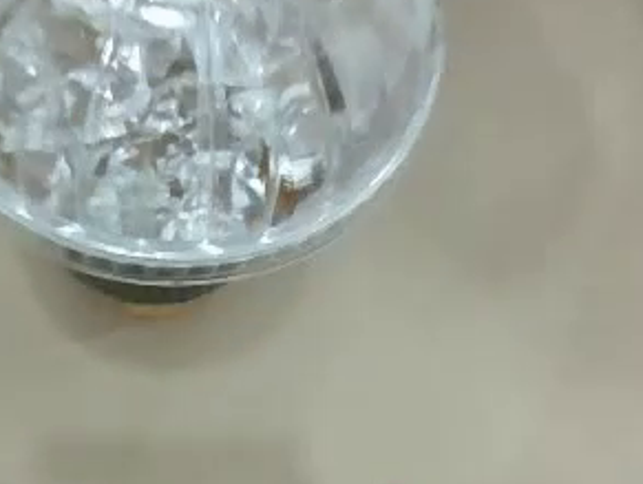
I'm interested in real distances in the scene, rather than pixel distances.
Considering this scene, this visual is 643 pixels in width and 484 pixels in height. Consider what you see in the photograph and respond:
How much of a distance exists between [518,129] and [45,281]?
18.5cm

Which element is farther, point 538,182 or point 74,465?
point 538,182

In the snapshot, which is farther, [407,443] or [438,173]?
[438,173]

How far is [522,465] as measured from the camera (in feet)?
0.873

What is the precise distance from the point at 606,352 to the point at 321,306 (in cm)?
11.1

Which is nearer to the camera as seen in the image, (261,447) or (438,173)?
(261,447)

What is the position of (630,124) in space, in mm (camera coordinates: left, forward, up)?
(-131, 320, 50)

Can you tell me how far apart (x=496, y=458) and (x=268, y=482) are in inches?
3.13

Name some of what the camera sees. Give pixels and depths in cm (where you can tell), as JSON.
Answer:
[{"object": "table", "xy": [515, 361], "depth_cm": 27.7}, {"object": "clear dome-lidded iced cup", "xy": [164, 51]}]

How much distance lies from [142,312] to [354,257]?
0.074m

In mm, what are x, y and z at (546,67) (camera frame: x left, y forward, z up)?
(-94, 318, 72)

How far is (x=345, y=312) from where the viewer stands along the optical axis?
0.268m

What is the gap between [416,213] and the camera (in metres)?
0.285

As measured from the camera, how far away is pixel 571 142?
310mm

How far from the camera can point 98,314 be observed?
249 millimetres

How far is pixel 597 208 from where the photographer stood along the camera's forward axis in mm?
304

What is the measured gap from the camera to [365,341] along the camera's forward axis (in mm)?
267

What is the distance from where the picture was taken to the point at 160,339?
0.825ft
